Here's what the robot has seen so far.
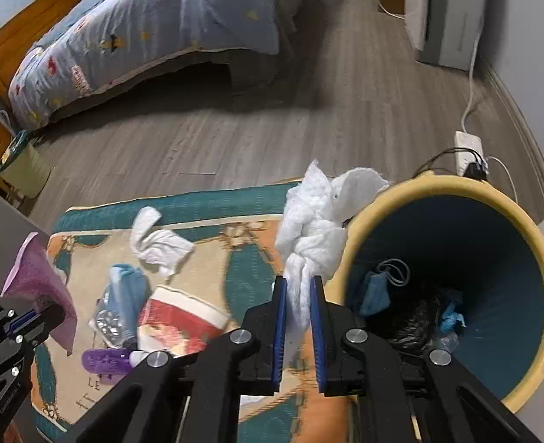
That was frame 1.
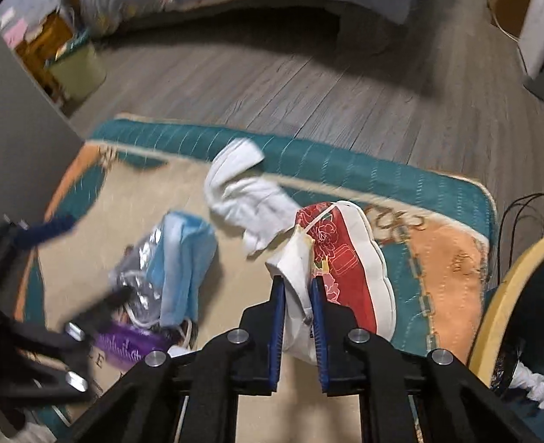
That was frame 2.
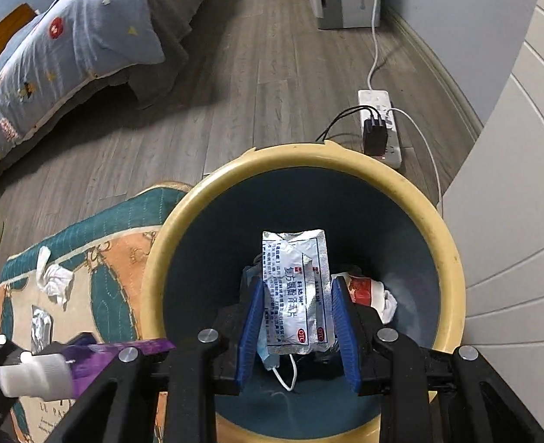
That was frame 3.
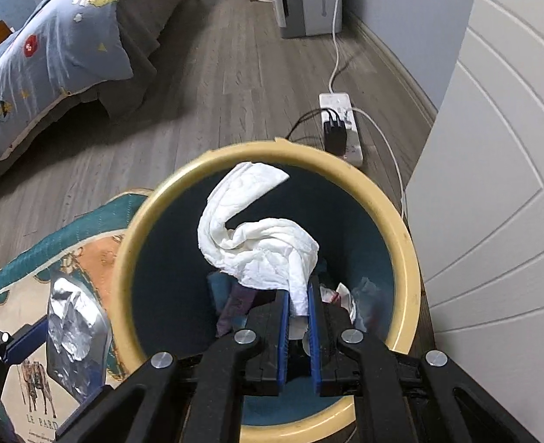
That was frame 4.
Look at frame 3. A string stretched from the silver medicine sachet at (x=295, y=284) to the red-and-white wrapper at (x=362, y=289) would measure 23.1cm.
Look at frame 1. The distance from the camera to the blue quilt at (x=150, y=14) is 60.5cm.
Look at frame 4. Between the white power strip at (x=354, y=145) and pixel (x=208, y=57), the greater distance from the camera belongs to pixel (x=208, y=57).
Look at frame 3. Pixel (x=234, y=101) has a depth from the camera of 68.7cm.
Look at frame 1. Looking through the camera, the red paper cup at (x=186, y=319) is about 24.2cm away.
